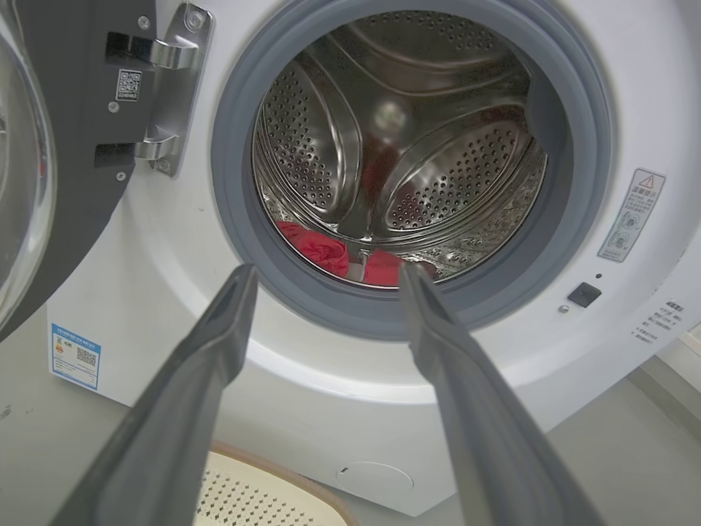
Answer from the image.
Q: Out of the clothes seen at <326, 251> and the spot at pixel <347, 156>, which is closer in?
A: the clothes seen at <326, 251>
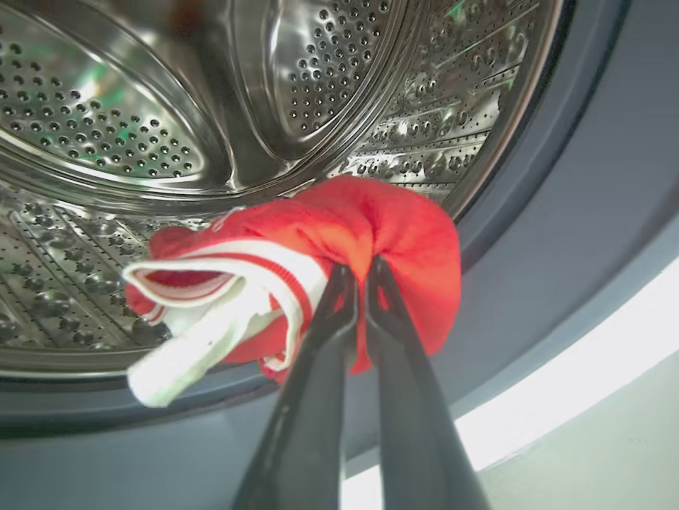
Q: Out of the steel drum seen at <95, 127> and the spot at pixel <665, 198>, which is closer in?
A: the spot at pixel <665, 198>
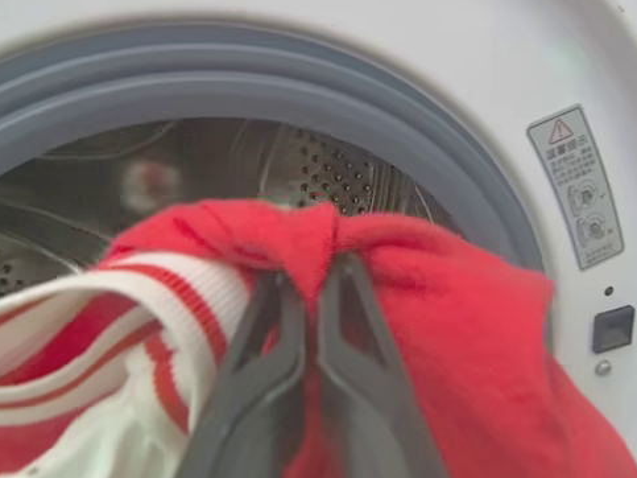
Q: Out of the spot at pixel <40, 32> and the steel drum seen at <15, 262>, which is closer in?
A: the spot at pixel <40, 32>
